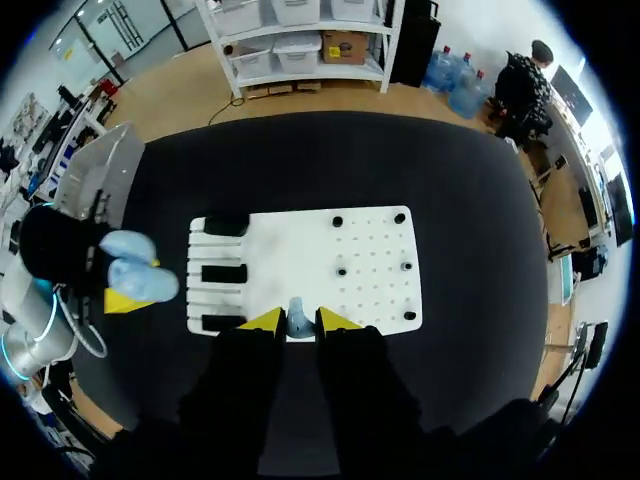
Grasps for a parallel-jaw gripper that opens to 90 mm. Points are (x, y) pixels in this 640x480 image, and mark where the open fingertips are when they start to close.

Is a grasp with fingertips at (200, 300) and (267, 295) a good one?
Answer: No

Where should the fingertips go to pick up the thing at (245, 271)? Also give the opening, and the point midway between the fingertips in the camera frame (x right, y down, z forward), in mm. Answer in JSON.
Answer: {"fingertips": [[229, 292], [230, 258]], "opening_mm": 41, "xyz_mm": [-92, 50, 236]}

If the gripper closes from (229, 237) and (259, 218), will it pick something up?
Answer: No

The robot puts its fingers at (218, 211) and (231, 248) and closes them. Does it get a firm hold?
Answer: Yes

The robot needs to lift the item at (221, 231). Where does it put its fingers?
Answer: [[229, 246], [233, 211]]

